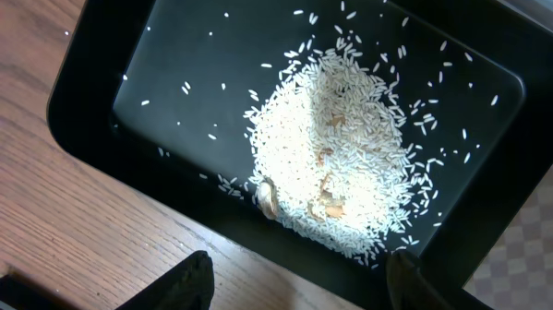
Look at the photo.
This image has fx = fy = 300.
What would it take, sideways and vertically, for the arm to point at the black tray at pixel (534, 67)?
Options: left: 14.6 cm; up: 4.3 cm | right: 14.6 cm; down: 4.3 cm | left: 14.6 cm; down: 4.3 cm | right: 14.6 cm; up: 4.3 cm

right: 14.6 cm; up: 4.3 cm

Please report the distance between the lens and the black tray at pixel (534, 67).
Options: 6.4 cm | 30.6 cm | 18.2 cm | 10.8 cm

18.2 cm

